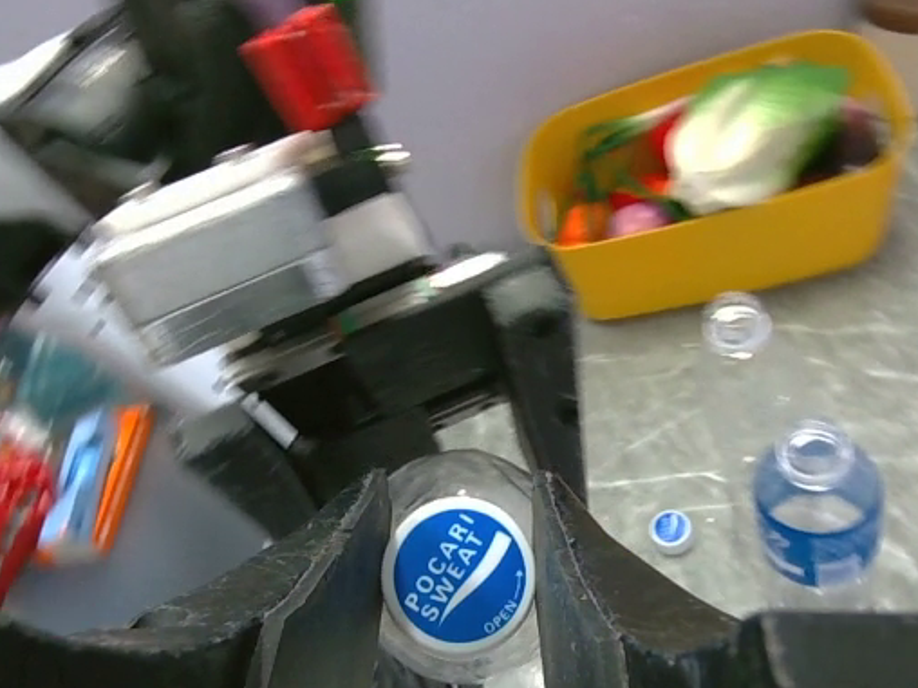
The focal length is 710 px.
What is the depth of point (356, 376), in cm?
19.9
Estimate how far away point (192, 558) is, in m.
0.714
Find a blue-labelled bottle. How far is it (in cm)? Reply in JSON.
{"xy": [458, 562], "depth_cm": 13.0}
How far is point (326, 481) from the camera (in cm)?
22.8
